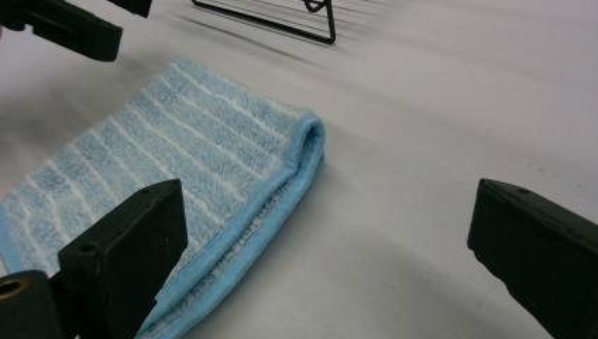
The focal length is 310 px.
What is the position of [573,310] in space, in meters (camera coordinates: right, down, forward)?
(0.056, 0.029, 0.062)

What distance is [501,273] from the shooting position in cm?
7.8

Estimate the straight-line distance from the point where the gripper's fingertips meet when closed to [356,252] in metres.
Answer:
0.04

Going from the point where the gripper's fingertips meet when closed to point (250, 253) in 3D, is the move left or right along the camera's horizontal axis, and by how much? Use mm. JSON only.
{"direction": "left", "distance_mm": 29}

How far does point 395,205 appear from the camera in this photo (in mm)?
150

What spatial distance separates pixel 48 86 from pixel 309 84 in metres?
0.26

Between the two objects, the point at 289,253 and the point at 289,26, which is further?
the point at 289,26

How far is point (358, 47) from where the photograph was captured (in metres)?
0.23

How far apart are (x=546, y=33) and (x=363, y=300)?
0.700ft

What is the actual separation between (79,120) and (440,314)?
11.16 inches

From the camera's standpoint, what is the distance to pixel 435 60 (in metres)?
0.21

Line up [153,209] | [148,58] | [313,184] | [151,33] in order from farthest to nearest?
[151,33]
[148,58]
[313,184]
[153,209]

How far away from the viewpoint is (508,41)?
0.670 feet

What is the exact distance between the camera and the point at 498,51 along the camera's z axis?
0.20 m

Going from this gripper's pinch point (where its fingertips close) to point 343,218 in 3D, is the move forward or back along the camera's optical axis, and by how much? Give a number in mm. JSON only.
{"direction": "forward", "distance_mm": 39}

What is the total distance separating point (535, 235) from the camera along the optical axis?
6.8 cm

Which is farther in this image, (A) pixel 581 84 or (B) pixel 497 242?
(A) pixel 581 84

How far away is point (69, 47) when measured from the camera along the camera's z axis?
17.8 cm

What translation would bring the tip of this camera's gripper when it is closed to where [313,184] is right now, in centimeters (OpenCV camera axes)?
(-0.1, 0.2, 5.4)

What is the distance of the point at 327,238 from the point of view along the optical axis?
14.7 centimetres

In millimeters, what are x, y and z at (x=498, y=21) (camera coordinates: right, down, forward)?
(144, -106, 219)

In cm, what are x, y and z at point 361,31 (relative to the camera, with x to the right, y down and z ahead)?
(5.1, -11.0, 24.5)

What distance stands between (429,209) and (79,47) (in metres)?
0.21

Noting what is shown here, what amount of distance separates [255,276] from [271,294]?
0.038 ft

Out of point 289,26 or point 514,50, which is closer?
point 514,50

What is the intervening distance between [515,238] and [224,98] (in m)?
0.16

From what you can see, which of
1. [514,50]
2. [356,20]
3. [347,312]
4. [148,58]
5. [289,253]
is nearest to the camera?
[347,312]
